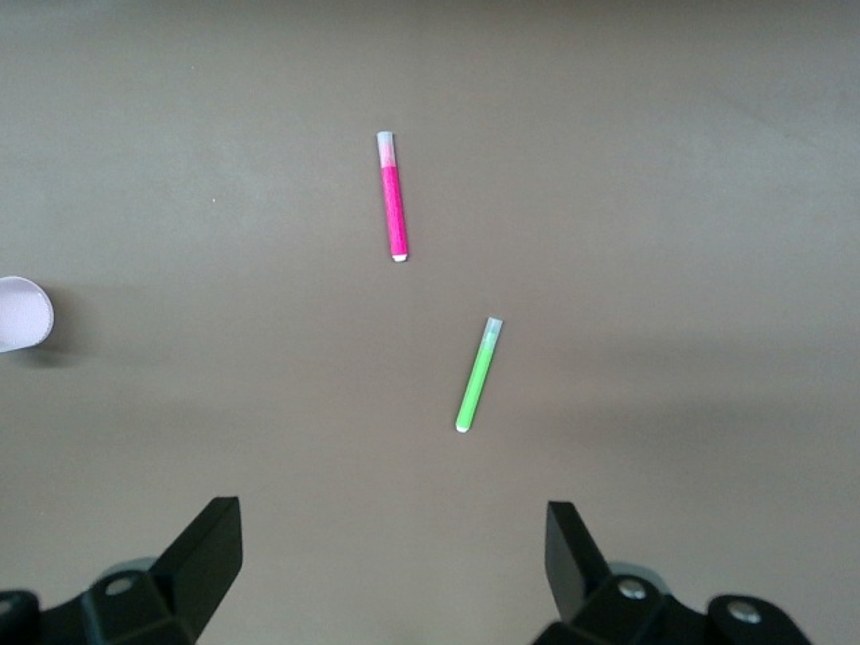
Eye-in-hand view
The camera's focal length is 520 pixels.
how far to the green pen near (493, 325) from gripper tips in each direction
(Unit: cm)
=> Right: 8.0 centimetres, up: 1.2 centimetres, forward: 40.3 centimetres.
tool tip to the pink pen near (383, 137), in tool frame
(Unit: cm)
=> Left: 3.7 centimetres, up: 20.7 centimetres, forward: 39.6 centimetres.
